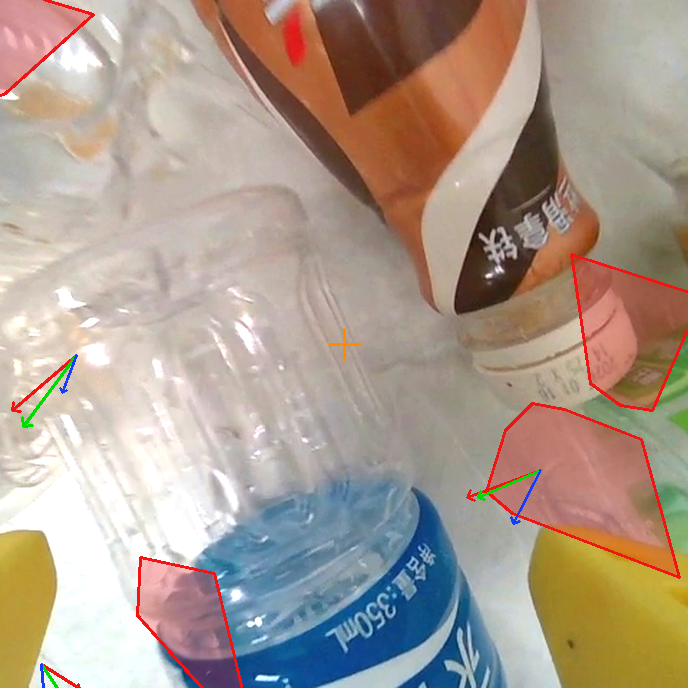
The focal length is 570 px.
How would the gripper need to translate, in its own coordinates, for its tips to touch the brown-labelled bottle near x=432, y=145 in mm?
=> 24mm right; 61mm up; 35mm forward
